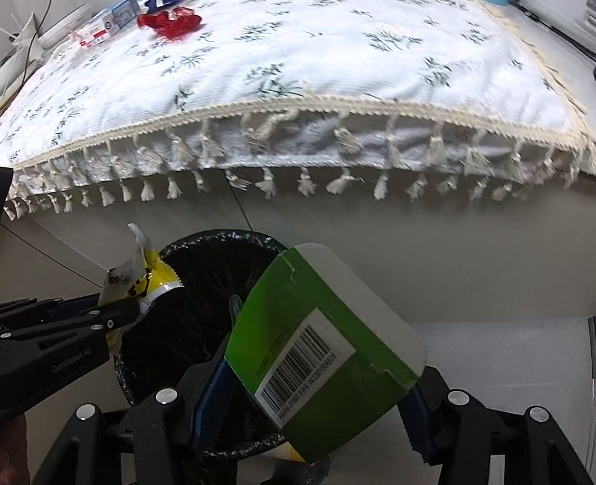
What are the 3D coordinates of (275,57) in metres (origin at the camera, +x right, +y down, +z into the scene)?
(-0.016, -0.123, 0.166)

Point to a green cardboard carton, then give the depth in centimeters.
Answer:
(323, 352), 6.9 centimeters

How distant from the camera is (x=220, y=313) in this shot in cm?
51.0

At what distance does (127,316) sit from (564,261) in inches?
23.01

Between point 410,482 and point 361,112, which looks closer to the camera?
point 361,112

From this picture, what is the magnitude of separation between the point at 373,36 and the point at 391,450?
973mm

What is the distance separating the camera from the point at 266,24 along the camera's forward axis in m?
0.210

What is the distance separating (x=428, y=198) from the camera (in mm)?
266

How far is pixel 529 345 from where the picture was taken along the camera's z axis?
764mm

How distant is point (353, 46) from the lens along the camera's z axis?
17.0cm

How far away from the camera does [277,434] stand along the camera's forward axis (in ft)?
0.849

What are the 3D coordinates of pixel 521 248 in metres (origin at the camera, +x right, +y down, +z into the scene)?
(0.313, 0.001, 0.325)

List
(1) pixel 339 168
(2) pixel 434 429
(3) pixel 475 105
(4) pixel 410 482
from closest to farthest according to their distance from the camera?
(2) pixel 434 429
(3) pixel 475 105
(1) pixel 339 168
(4) pixel 410 482

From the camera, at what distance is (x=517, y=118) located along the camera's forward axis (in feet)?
0.452

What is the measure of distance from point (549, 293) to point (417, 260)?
0.429 metres

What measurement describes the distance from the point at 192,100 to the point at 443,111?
0.515ft

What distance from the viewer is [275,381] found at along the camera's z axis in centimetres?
7.7

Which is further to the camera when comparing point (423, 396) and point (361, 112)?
point (361, 112)
